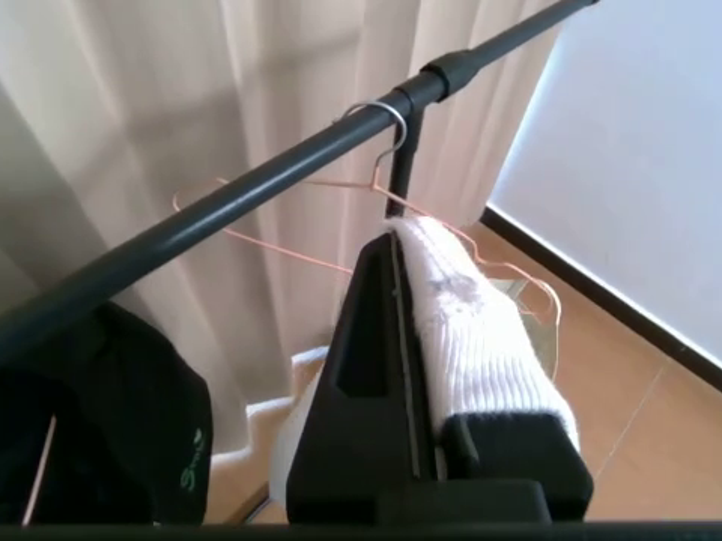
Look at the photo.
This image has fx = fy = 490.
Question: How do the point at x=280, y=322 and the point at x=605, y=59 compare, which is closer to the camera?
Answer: The point at x=280, y=322.

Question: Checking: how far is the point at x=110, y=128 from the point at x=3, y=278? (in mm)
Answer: 203 millimetres.

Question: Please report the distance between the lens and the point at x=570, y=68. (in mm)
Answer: 1357 millimetres.

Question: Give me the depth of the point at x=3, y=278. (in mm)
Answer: 542 millimetres.

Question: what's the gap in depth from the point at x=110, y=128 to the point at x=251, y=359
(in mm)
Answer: 636 millimetres.

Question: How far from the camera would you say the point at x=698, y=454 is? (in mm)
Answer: 1449 millimetres.

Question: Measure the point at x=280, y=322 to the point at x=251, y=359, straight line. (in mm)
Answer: 176 millimetres.

